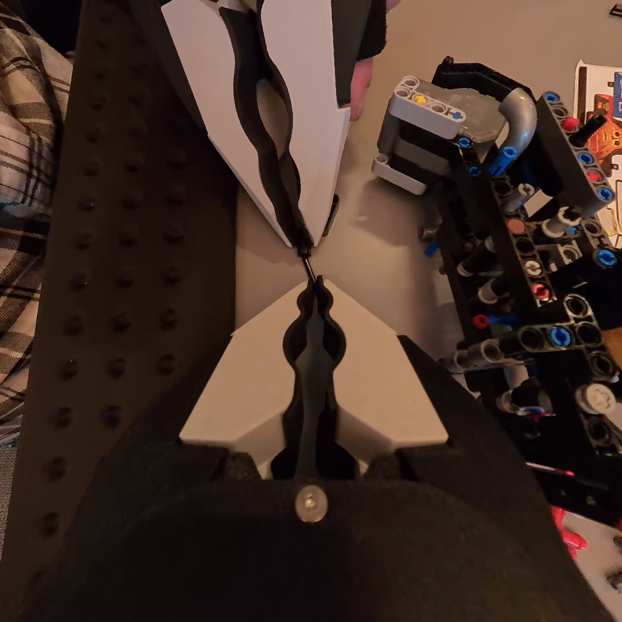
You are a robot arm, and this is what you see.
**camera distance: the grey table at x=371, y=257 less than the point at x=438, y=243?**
No

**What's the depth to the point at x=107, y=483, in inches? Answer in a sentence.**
The range from the camera to the point at x=107, y=483 is 2 in.

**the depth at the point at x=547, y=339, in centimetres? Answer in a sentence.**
The estimated depth of the point at x=547, y=339 from the camera is 7 cm.

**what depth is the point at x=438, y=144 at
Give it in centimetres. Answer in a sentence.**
In this image, the depth of the point at x=438, y=144 is roughly 12 cm.

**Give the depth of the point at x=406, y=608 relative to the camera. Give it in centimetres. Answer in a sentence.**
The distance between the lens and the point at x=406, y=608 is 4 cm.

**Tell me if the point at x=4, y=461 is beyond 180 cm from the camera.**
No

